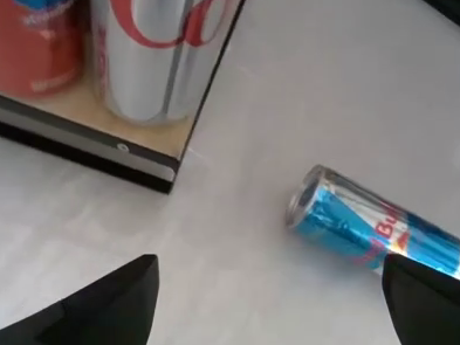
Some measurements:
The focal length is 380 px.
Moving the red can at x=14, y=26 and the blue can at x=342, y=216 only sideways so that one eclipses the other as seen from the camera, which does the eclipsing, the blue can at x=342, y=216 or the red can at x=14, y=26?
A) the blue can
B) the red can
B) the red can

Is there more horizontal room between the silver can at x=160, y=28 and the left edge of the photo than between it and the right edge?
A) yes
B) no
B) no

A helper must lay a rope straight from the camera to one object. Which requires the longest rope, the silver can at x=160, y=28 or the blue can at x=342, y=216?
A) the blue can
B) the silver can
A) the blue can

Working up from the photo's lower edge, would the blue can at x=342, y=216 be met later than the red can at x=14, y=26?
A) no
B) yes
A) no

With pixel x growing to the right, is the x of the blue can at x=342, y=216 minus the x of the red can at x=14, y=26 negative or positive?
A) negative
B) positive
B) positive

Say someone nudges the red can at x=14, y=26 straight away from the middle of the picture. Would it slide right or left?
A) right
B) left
B) left

